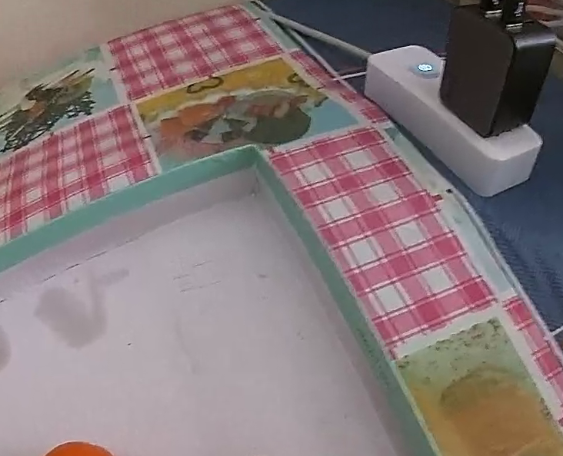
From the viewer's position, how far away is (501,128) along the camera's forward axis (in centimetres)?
23.9

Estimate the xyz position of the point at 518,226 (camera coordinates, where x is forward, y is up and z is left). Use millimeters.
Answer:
(232, 8, -126)

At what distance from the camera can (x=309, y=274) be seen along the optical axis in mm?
207

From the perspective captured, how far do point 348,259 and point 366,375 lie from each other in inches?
2.47

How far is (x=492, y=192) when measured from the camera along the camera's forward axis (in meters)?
0.249

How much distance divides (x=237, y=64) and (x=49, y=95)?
6.30 inches

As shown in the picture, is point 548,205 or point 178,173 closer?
point 178,173

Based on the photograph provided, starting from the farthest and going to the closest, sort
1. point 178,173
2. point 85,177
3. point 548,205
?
1. point 85,177
2. point 548,205
3. point 178,173

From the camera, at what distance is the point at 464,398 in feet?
0.581

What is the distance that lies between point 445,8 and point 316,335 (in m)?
0.394

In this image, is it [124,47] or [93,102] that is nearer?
[93,102]

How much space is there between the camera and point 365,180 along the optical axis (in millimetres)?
249

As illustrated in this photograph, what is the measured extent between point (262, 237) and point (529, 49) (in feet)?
0.538

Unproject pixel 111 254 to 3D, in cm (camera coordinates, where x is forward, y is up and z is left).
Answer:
(22.7, -1.1, 8.4)

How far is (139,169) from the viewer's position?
26.5 centimetres

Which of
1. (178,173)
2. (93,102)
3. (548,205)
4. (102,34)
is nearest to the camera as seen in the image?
(178,173)

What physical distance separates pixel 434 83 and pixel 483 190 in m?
0.075

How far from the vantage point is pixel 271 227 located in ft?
0.752

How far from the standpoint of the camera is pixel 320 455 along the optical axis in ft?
0.528

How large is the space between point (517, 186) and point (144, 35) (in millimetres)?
328

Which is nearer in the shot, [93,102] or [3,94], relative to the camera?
[93,102]

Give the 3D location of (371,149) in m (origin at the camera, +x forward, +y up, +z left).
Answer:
(0.262, 0.046, -0.050)

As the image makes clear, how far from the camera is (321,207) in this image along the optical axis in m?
0.239
